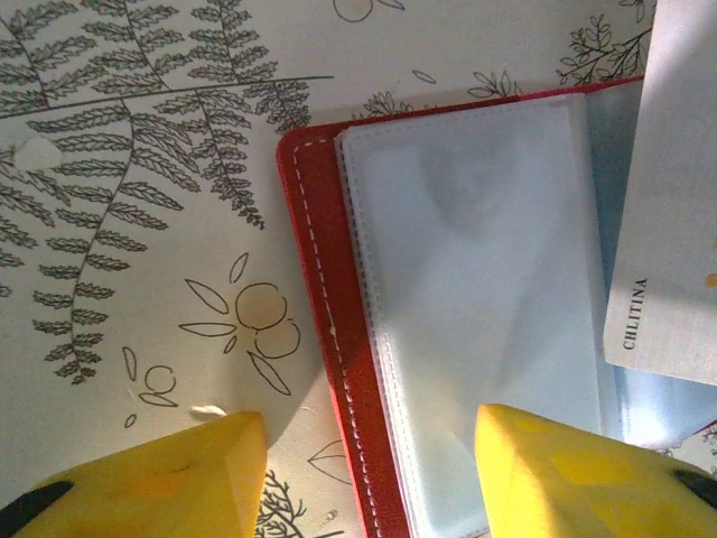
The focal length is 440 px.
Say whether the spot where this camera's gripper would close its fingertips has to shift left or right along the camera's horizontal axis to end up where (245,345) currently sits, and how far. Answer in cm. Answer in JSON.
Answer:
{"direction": "left", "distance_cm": 2.6}

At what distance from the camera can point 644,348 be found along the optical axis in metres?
0.100

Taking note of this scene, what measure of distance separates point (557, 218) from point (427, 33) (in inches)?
2.01

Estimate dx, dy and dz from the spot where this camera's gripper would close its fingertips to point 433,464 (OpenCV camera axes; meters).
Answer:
(0.014, 0.009, 0.003)

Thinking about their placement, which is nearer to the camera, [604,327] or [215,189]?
[215,189]

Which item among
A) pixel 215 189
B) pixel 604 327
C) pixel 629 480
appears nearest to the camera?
pixel 629 480

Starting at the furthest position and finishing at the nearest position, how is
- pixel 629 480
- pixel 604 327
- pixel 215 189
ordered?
1. pixel 604 327
2. pixel 215 189
3. pixel 629 480

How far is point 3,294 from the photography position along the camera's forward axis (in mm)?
78

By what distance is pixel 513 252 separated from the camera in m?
0.097

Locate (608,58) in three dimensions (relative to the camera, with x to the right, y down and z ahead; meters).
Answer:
(0.064, -0.055, 0.112)

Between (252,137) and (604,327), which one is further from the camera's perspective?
(604,327)

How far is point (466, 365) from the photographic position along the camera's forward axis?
9.7 centimetres

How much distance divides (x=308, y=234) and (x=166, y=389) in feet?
0.140

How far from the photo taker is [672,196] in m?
0.092

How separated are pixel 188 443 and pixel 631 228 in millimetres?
103

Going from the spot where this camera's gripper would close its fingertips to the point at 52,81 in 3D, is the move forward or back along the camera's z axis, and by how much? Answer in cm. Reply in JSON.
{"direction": "back", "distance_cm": 1.7}

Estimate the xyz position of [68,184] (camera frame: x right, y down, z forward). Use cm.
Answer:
(-5.4, -1.6, 7.9)

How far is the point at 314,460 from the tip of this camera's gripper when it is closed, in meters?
0.017

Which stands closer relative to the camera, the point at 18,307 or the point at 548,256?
the point at 18,307

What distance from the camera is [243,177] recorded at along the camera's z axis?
0.088 metres

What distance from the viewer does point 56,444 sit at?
0.083m

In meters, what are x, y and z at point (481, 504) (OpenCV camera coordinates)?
(0.028, 0.056, 0.102)

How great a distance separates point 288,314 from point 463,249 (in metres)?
0.040

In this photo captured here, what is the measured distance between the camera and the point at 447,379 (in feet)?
0.314

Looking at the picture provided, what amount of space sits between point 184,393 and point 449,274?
0.060m

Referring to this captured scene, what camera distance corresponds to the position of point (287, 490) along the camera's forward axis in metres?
0.098

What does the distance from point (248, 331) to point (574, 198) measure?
7.9 cm
